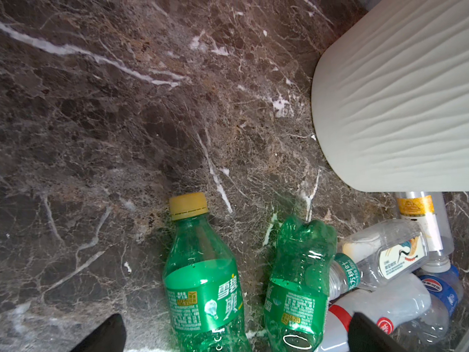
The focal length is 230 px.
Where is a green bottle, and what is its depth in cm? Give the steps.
Pixel: (201, 277)
Endpoints: (169, 307), (242, 295)
Span in pixels = sqrt((242 - 169)**2 + (307 - 295)**2) = 74 px
Actual span ~ 5.6 cm
Distance = focal length * actual span / span in pixels = 230 * 5.6 / 74 = 17.4 cm
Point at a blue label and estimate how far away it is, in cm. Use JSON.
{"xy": [435, 284], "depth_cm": 35.3}
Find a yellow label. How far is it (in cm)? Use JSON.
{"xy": [413, 207], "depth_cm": 35.6}
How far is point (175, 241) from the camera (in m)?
0.186
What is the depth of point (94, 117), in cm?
19.1
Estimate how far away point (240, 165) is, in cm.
25.3
